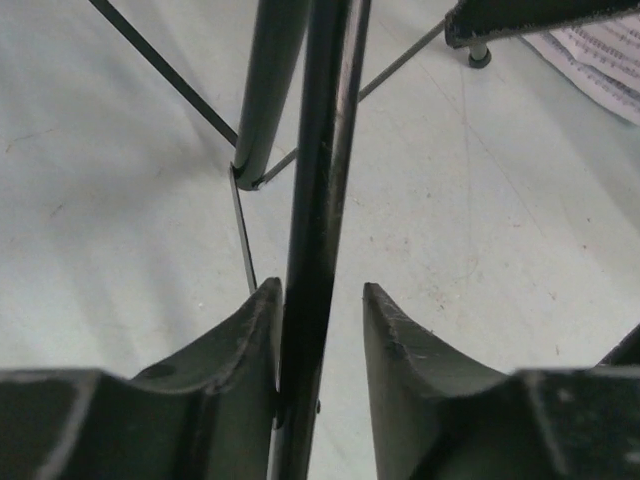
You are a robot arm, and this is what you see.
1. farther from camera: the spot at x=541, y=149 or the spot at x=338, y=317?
The spot at x=541, y=149
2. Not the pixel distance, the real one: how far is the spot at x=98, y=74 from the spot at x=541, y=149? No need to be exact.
35 centimeters
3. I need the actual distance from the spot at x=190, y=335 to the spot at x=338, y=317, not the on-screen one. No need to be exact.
9 centimeters
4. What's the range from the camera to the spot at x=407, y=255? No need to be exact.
30 centimeters
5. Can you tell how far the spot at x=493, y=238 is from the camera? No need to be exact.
32 centimeters
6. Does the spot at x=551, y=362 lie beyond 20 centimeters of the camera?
Yes
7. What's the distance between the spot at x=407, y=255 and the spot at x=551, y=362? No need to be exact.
13 centimeters
